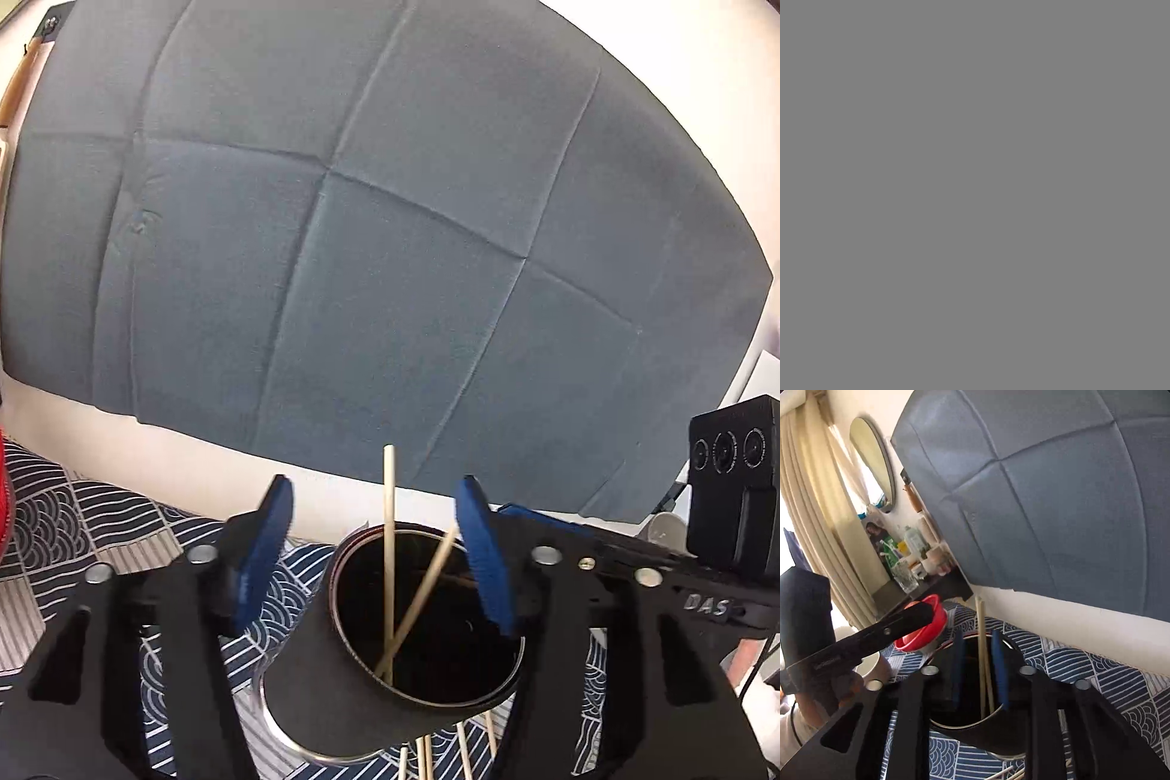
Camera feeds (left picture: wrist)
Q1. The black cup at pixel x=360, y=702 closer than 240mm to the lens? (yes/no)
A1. yes

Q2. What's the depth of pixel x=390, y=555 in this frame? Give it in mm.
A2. Depth: 162mm.

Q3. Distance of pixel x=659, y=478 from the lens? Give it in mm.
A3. Maybe 577mm.

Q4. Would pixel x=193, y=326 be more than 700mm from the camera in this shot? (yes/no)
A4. no

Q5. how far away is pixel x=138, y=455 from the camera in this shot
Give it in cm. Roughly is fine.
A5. 34cm, roughly.

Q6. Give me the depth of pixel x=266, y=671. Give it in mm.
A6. About 180mm.

